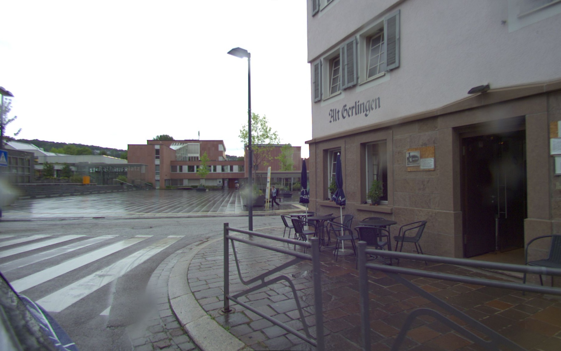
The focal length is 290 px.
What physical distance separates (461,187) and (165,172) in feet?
220

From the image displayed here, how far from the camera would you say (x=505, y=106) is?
4.38 m

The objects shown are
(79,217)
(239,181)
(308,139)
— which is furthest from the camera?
(239,181)

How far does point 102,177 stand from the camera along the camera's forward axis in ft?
175

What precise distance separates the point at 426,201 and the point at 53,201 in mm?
32688

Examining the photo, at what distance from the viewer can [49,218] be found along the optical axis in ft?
48.5

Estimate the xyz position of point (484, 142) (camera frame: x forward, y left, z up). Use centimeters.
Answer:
(546, -391, 59)

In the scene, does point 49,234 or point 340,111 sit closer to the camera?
point 340,111

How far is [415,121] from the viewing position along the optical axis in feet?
18.8

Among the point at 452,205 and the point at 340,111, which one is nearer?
the point at 452,205

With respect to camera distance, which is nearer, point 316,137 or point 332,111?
point 332,111

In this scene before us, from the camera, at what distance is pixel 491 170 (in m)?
5.68

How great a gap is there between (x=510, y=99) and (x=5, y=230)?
1567cm

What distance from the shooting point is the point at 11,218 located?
1469 centimetres

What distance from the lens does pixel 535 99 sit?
4.05 meters

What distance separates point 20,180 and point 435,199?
4326 cm

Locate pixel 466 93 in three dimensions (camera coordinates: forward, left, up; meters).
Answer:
(4.94, -3.22, 1.33)

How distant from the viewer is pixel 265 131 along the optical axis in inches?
918

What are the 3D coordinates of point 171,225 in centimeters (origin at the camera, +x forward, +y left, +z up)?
(1333, 477, -225)

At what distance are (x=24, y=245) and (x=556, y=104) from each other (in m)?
11.6

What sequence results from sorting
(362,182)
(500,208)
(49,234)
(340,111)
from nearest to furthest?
1. (500,208)
2. (362,182)
3. (340,111)
4. (49,234)

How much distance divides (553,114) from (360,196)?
385 cm

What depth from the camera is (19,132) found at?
63.3 feet
